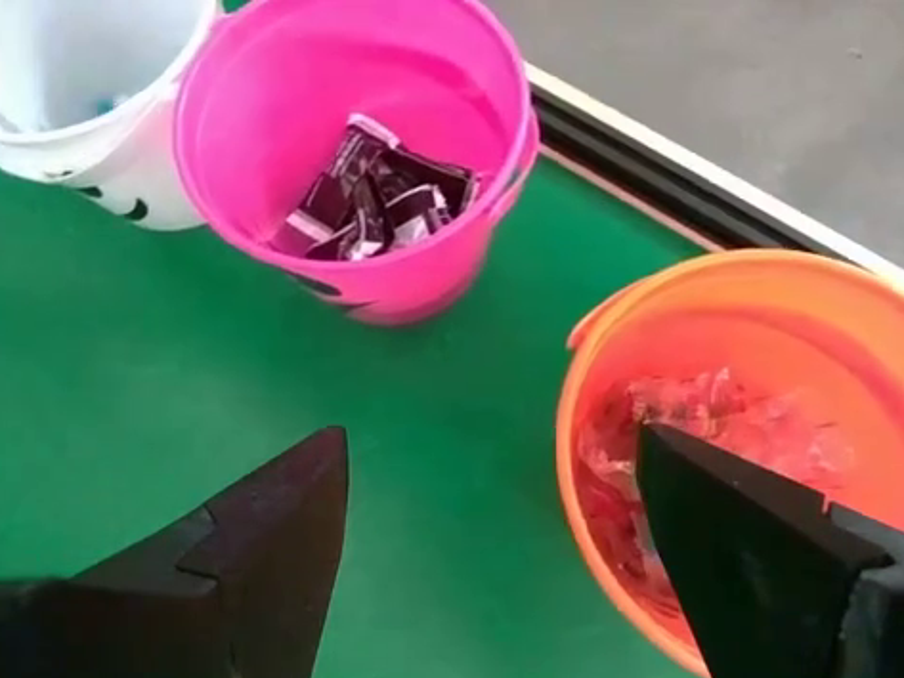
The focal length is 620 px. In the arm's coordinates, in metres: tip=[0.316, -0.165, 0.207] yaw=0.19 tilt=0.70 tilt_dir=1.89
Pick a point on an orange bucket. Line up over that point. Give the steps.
Orange bucket: at (893, 382)
Going straight down, the gripper lands at: (513, 521)
Offset right in the image ≈ 0.146 m
Offset up in the image ≈ 0.045 m
Image right, in the arm's axes = (cos(yaw), sin(yaw)) = (cos(0.19), sin(0.19)) = (0.982, 0.189)
Image up, in the arm's axes = (-sin(yaw), cos(yaw)) = (-0.189, 0.982)
Move = offset right · image right + offset up · image up = 0.146 · (0.982, 0.189) + 0.045 · (-0.189, 0.982) = (0.135, 0.072) m
New position = tip + move = (0.316, -0.165) + (0.135, 0.072) = (0.451, -0.093) m
Length of the move = √(0.135² + 0.072²) = 0.153 m
Lined up before the move (within 0.02 m)? 0.153 ≥ 0.02, so no
